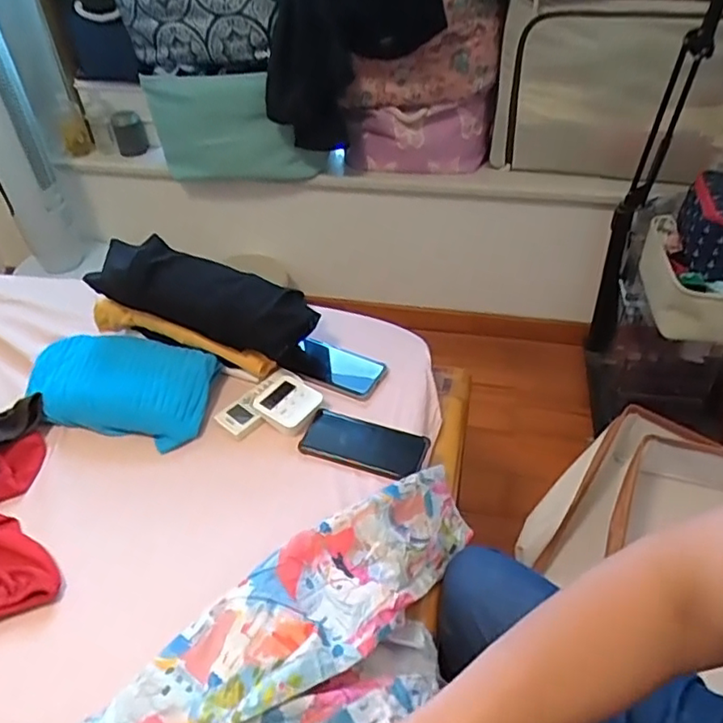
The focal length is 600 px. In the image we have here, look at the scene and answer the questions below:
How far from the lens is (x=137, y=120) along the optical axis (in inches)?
65.89

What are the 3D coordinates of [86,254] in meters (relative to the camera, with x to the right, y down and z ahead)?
(-0.763, -0.297, 1.676)

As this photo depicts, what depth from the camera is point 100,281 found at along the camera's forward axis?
92.0 centimetres

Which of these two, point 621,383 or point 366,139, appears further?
point 366,139

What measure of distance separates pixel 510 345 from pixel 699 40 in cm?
87.1

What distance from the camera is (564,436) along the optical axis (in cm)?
146.7

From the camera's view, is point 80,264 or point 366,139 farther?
point 80,264

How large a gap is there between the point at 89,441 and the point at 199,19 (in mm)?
1021

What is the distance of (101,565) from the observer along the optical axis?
72.7 cm

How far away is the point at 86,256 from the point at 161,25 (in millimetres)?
640

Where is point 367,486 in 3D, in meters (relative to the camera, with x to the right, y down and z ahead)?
(0.008, 0.156, 0.754)

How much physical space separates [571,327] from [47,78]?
1566 millimetres

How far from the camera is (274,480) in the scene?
783 millimetres

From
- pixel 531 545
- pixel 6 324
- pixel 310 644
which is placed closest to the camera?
pixel 310 644

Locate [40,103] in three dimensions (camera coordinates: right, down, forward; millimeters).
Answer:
(-873, -700, 1642)

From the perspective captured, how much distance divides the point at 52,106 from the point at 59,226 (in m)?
0.341

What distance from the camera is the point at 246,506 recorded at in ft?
2.546

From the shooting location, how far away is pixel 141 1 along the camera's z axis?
4.470ft

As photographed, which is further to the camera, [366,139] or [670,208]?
[366,139]

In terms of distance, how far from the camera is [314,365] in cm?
93.1

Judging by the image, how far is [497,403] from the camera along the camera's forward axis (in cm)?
157.1

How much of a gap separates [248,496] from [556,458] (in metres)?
0.870

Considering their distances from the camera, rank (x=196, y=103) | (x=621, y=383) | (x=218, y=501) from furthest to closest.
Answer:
1. (x=196, y=103)
2. (x=621, y=383)
3. (x=218, y=501)
